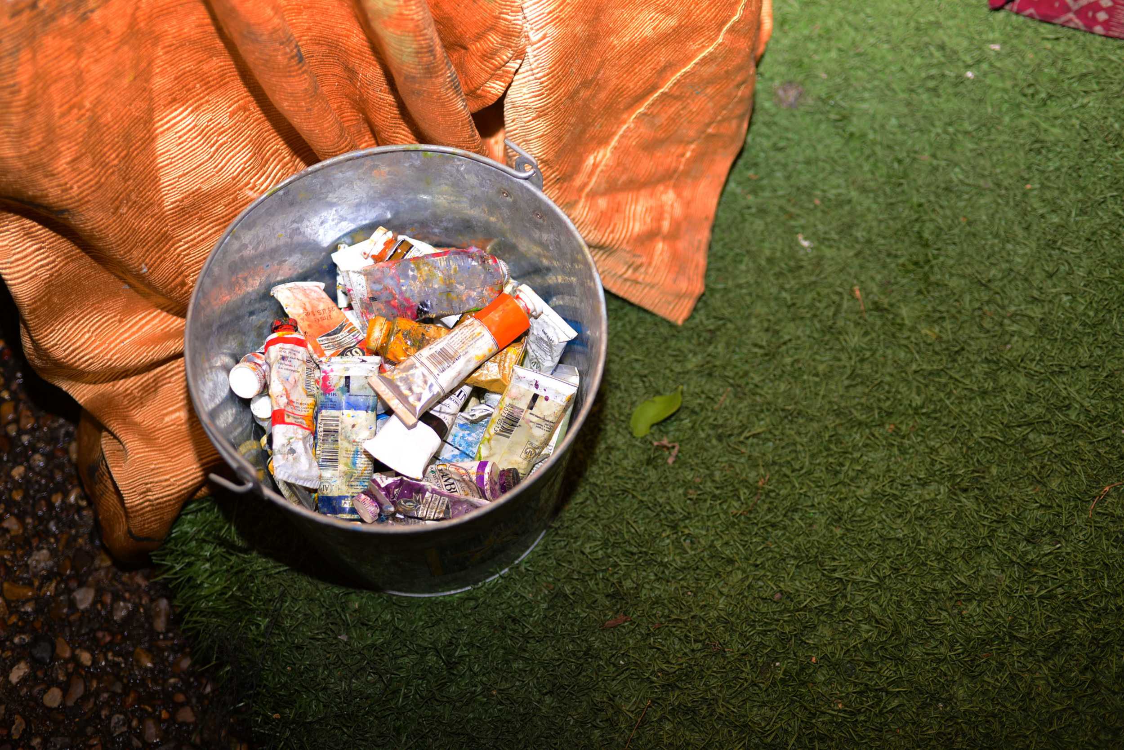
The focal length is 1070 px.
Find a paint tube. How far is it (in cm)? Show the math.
Pixel: (452, 358)
Opposite edges: (387, 404), (526, 303)
Size in the image = sqrt((526 - 387)**2 + (404 - 303)**2) = 172 px
Real size ~ 12.6 cm
Distance from the camera = focal length * real size / size in the image = 1070 * 12.6 / 172 = 78.4 cm
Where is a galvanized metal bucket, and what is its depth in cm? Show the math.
Pixel: (307, 249)
Opposite edges: (378, 148), (412, 593)
Size in the image = sqrt((412 - 378)**2 + (593 - 148)**2) = 446 px
Real size ~ 33.2 cm
Distance from the camera = focal length * real size / size in the image = 1070 * 33.2 / 446 = 79.7 cm
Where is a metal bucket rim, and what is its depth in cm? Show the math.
Pixel: (385, 528)
Opposite edges: (217, 447), (581, 238)
Size in the image = sqrt((581 - 217)**2 + (447 - 238)**2) = 420 px
Real size ~ 26.9 cm
Distance from the camera = focal length * real size / size in the image = 1070 * 26.9 / 420 = 68.5 cm
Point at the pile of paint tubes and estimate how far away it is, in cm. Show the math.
Pixel: (409, 385)
Opposite edges: (254, 412), (561, 355)
Size in the image = sqrt((561 - 254)**2 + (412 - 355)**2) = 312 px
Real size ~ 23.2 cm
Distance from the camera = focal length * real size / size in the image = 1070 * 23.2 / 312 = 79.6 cm
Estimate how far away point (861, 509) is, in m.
0.925
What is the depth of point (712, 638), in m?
0.882
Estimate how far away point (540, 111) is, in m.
0.817
